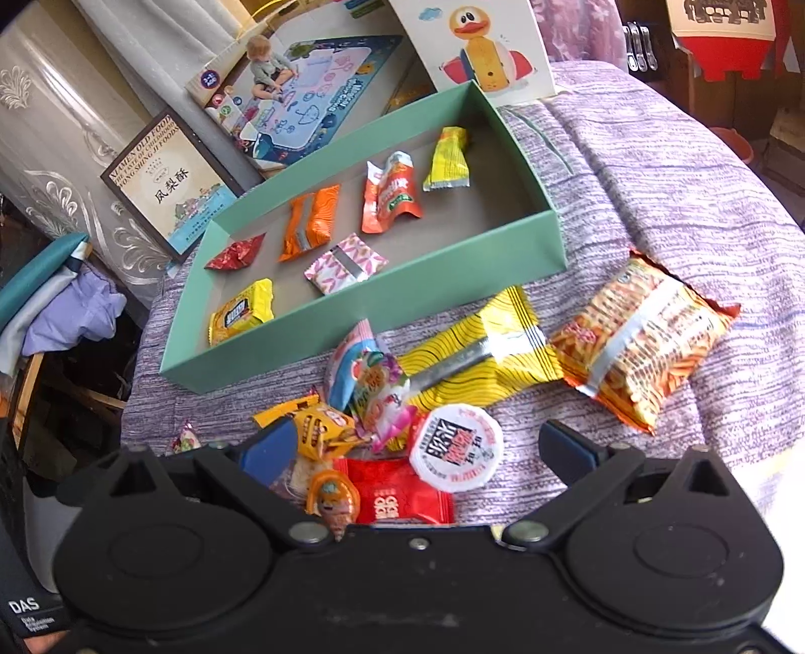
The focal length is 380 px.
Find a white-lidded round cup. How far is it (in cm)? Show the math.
Position in the image: (455, 447)
Edges: (413, 437), (502, 460)
Size in pixels = √((502 − 413)² + (460 − 437)²) = 92 px
Actual size ≈ 4.9 cm
Distance = focal length × actual size / size in pixels = 380 × 4.9 / 92 = 20.2 cm
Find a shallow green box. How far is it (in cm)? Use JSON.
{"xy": [382, 307], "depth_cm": 25.8}
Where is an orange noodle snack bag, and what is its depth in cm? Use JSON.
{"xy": [639, 347], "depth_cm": 16.5}
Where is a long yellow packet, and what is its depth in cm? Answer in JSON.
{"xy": [482, 347], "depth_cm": 20.6}
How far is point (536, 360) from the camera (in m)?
0.196
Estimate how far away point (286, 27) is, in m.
0.336
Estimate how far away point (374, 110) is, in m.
0.452
